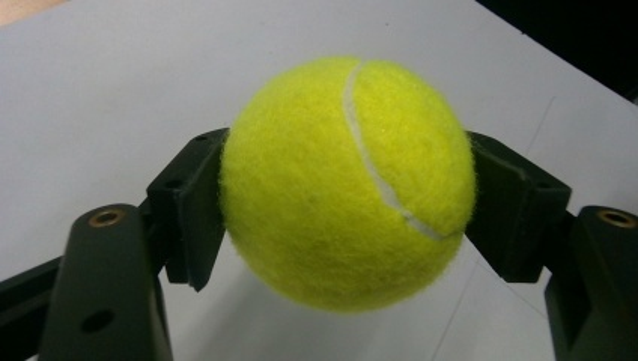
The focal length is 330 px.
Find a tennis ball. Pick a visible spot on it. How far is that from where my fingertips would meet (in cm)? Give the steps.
Where the fingertips would meet: pixel (333, 166), depth ≈ 10.8 cm
Tennis ball: pixel (346, 176), depth ≈ 5.4 cm
Ahead = object depth - fingertip depth = 5.4 - 10.8 = -5.4 cm
Right of the fingertips ≈ 0.0 cm
Down from the fingertips ≈ 0.4 cm
Total distance = √(ahead² + right² + down²) = √((-5.4)² + 0.0² + 0.4²) = 5.4 cm
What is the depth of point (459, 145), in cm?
6.6
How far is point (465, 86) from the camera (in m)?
0.26
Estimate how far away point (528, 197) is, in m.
0.07
